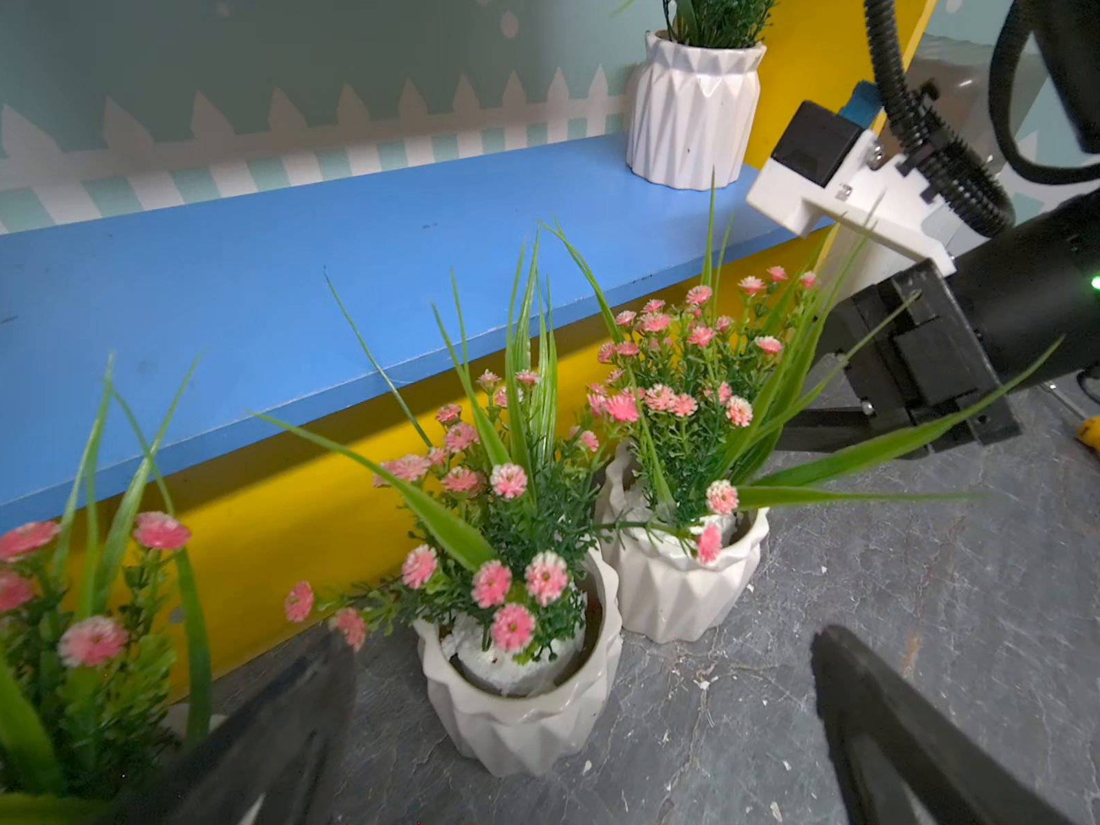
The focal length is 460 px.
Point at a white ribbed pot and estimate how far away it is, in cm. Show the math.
Location: (696, 87)
Opposite edges: (632, 104), (753, 121)
Size in the image = sqrt((753 - 632)^2 + (121 - 104)^2) = 122 px
Real size ≈ 8.6 cm
Depth = focal length * real size / size in the image = 460 * 8.6 / 122 = 32.4 cm
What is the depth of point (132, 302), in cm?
20.9
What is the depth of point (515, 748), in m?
0.177
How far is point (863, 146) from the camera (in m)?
0.189
